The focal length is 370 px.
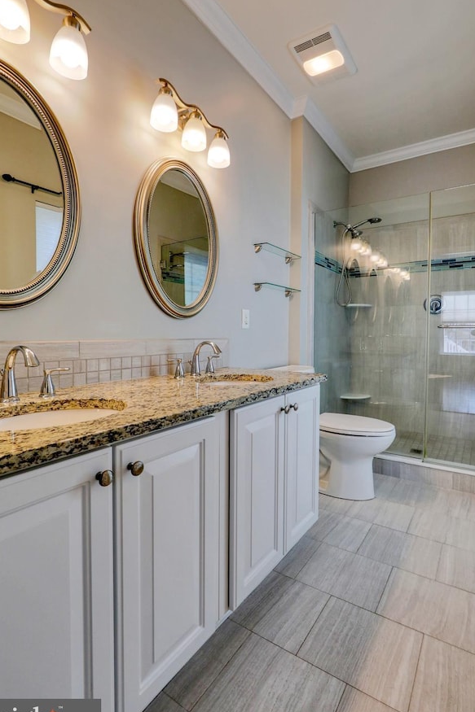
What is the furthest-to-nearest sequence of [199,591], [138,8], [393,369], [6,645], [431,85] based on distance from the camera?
1. [393,369]
2. [431,85]
3. [138,8]
4. [199,591]
5. [6,645]

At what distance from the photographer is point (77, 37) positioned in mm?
1107

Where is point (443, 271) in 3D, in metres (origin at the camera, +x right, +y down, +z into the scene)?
(1.62, -0.67, 2.89)

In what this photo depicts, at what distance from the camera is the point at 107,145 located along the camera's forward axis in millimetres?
1323

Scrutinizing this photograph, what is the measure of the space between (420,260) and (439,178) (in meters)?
0.82

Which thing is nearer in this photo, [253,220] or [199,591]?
[199,591]

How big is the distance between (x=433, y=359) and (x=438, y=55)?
78.6 inches

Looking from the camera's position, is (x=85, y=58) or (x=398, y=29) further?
(x=398, y=29)

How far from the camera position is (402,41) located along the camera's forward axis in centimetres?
201

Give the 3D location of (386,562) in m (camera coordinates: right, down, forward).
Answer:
(0.67, 0.93, 1.68)

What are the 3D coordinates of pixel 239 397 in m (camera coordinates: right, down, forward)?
(0.01, 0.12, 1.11)

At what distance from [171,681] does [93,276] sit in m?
1.32

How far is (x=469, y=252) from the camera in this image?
2.84m

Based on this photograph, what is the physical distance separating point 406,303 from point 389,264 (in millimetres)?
364

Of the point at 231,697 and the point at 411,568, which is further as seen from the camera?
the point at 411,568

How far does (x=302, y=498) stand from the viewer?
160 cm

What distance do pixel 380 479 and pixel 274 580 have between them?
136 cm

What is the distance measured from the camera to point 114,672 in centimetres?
78

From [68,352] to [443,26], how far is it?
250cm

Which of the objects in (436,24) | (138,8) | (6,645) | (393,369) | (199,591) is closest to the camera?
(6,645)

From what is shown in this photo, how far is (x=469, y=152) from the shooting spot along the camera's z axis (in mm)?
3005

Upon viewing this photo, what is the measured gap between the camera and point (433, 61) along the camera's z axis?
7.14 ft

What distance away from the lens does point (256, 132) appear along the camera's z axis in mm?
2206
